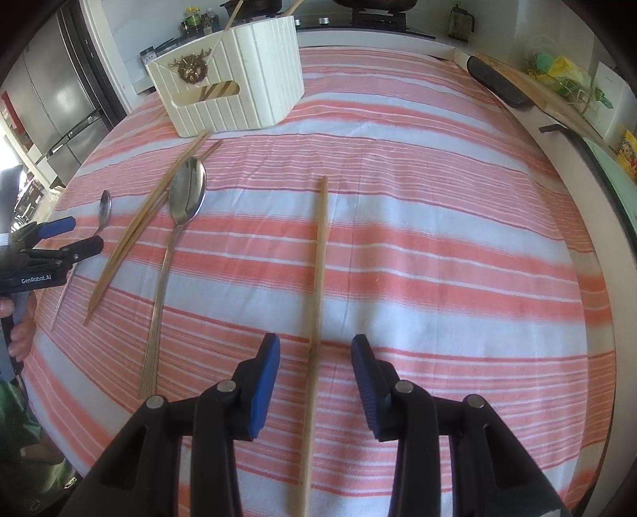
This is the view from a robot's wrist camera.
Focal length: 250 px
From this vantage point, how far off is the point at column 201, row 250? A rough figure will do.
about 17 centimetres

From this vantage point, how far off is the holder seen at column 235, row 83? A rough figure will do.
about 18 centimetres

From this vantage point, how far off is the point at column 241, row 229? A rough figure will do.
about 17 centimetres

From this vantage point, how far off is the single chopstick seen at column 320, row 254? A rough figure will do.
about 15 centimetres

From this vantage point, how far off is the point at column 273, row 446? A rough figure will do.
about 11 centimetres

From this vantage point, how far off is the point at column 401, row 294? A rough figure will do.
about 14 centimetres

